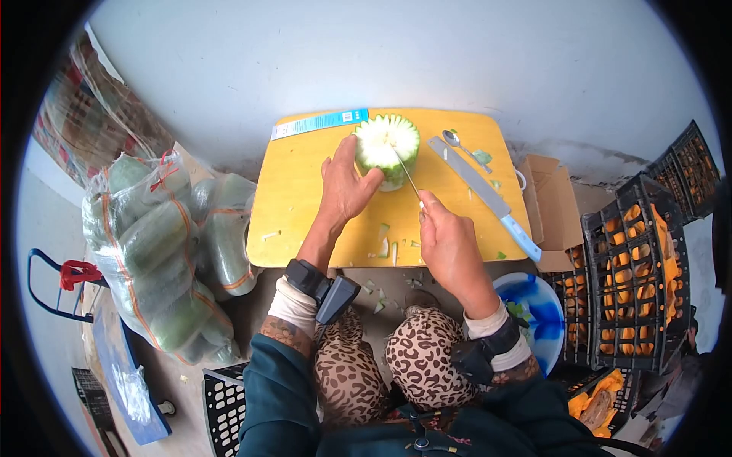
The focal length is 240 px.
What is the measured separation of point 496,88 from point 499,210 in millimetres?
352

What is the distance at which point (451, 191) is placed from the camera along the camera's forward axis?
1.500 feet

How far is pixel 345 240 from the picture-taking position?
427mm

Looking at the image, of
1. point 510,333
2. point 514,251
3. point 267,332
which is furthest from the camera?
point 514,251

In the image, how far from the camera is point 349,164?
1.019 feet

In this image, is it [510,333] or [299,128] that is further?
[299,128]

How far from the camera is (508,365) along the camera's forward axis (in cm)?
22.6

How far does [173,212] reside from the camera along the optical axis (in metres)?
0.35

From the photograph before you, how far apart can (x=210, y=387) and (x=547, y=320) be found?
3.281ft

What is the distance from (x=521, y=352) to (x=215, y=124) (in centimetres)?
90.9

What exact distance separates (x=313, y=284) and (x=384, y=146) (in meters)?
0.23

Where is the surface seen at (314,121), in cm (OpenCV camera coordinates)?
(-14.9, -28.4, 51.9)

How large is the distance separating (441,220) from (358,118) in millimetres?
395

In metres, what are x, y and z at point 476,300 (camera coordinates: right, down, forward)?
(0.111, 0.071, 0.232)

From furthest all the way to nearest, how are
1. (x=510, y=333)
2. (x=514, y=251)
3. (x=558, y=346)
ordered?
(x=558, y=346) → (x=514, y=251) → (x=510, y=333)

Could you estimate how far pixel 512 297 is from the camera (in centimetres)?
66.5

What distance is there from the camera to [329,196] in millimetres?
310

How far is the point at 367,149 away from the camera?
0.35 metres

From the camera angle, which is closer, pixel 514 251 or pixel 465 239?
pixel 465 239

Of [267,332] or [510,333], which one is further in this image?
[267,332]

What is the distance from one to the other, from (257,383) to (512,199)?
21.97 inches

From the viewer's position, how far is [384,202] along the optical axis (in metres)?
0.45

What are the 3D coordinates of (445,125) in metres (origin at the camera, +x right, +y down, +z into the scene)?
(0.173, -0.268, 0.508)
